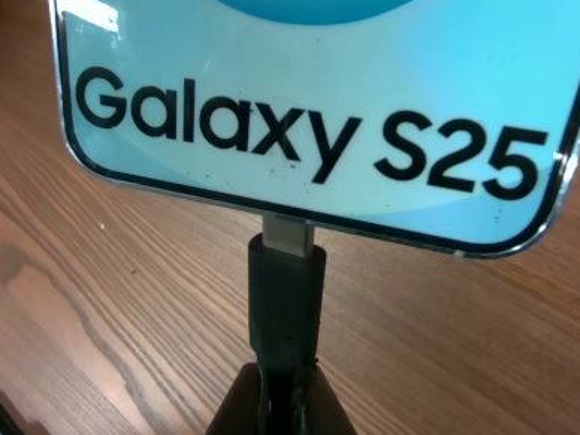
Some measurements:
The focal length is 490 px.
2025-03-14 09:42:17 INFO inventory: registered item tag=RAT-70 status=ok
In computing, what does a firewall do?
A firewall monitors network traffic and blocks or allows it according to security rules.
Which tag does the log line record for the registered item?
The log line records the tag RAT-70.
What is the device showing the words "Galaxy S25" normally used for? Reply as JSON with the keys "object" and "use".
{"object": "smartphone", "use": "making calls, sending messages and running apps"}
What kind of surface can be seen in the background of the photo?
The background is a brown surface with a wood grain.
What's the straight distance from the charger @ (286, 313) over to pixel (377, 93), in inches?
My estimate is 1.6 inches.
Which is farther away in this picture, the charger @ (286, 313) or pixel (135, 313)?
Pixel (135, 313) lies farther out.
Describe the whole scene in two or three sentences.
A flat device with a light blue display reading "Galaxy S25" fills the top of the view. A black connector with a metal tip meets its lower edge, and dark gripper parts are visible at the bottom. Behind them is a brown surface with a wood grain.
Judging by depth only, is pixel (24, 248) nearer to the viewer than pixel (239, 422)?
no
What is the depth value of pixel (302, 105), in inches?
Pixel (302, 105) sits about 2.5 inches away.
